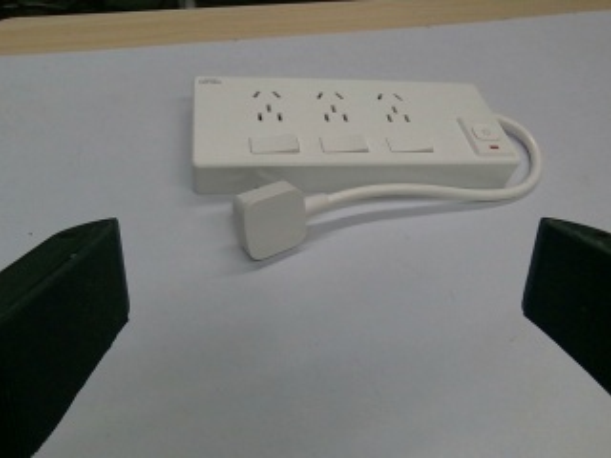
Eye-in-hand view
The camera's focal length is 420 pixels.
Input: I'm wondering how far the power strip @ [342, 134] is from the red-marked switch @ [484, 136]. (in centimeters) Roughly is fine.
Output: 10cm
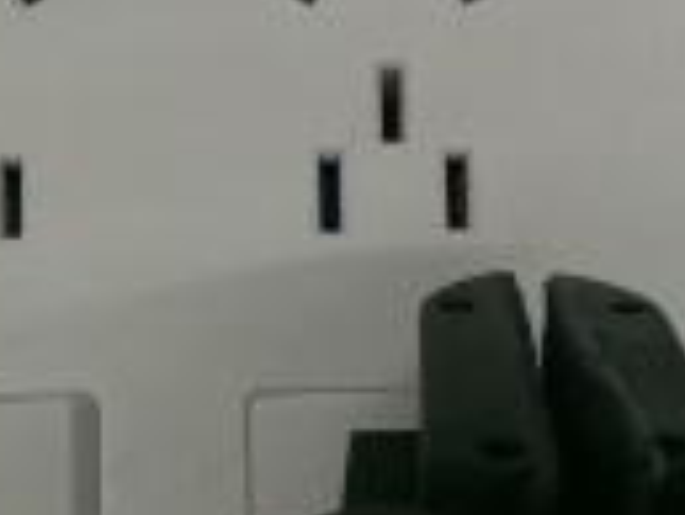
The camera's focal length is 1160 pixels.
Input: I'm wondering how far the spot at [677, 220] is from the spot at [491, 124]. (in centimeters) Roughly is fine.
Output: 2cm
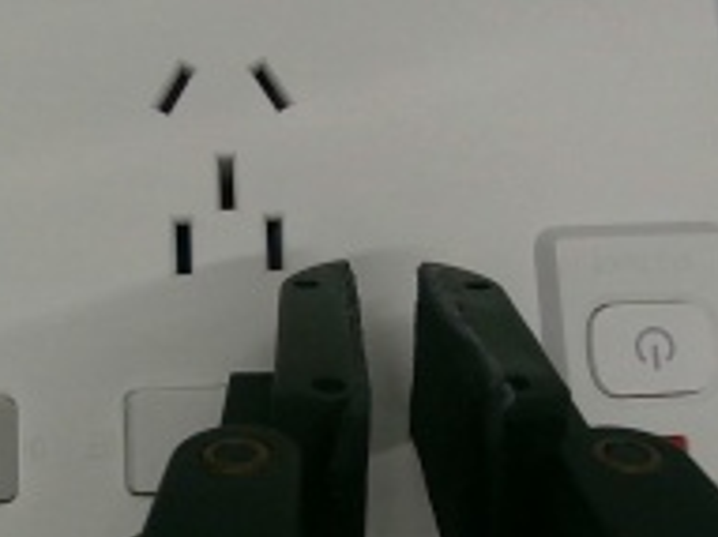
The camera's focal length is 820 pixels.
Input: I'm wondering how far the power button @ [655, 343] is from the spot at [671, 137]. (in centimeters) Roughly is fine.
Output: 3cm
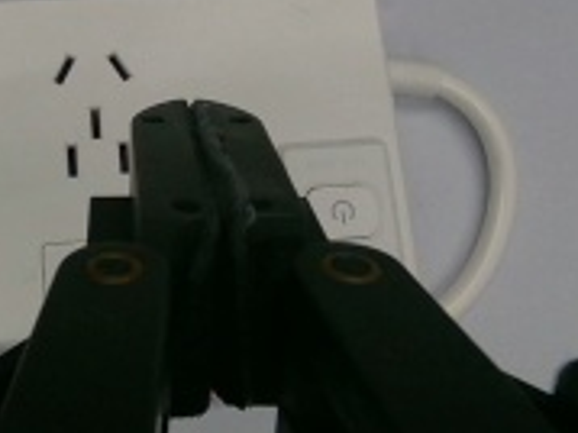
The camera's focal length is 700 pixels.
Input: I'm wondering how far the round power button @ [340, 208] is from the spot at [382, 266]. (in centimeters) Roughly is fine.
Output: 10cm
